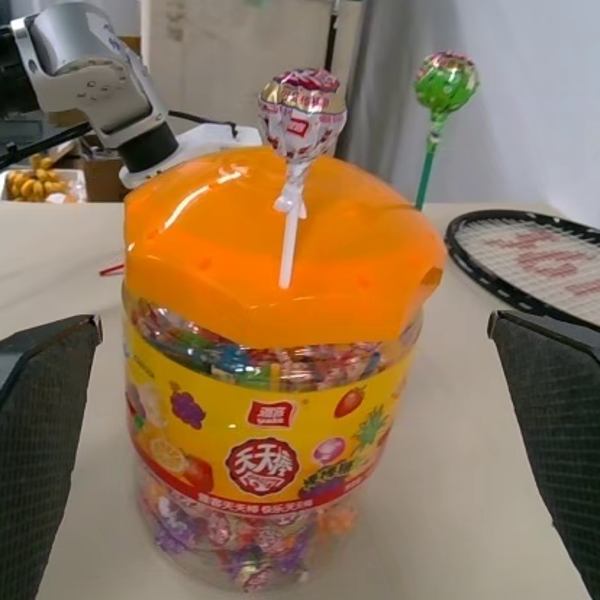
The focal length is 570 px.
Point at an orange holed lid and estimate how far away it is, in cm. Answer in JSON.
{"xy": [205, 231], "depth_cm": 21.9}
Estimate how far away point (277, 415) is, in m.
0.23
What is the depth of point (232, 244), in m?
0.21
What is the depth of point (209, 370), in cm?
22.7
